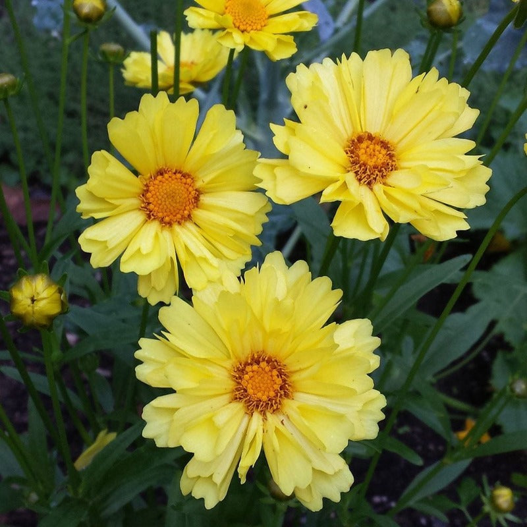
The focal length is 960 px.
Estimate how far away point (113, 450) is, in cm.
26.0
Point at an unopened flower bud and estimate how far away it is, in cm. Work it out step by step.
Position in the image: (37, 300)
Edges: (9, 295), (67, 306)
Size in pixels = sqrt((67 - 9)**2 + (306 - 295)**2) = 59 px
Real size ~ 1.3 cm
Distance = focal length * real size / size in pixels = 960 * 1.3 / 59 = 21.2 cm
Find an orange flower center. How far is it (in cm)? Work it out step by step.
Position in the image: (261, 383)
Edges: (246, 360), (278, 409)
Size in pixels = sqrt((278 - 246)**2 + (409 - 360)**2) = 59 px
Real size ~ 1.3 cm
Distance = focal length * real size / size in pixels = 960 * 1.3 / 59 = 21.2 cm
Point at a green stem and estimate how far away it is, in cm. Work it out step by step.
Position in the image: (57, 410)
Edges: (43, 329), (73, 489)
Size in pixels = sqrt((73 - 43)**2 + (489 - 329)**2) = 163 px
Real size ~ 4.1 cm
Distance = focal length * real size / size in pixels = 960 * 4.1 / 163 = 24.1 cm
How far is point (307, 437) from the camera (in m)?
0.211
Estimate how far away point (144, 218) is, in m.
0.235
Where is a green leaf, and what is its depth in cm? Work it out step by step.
Position in the image: (419, 288)
Edges: (373, 323), (469, 254)
Size in pixels = sqrt((469 - 373)**2 + (323 - 254)**2) = 118 px
Real size ~ 3.4 cm
Distance = focal length * real size / size in pixels = 960 * 3.4 / 118 = 27.7 cm
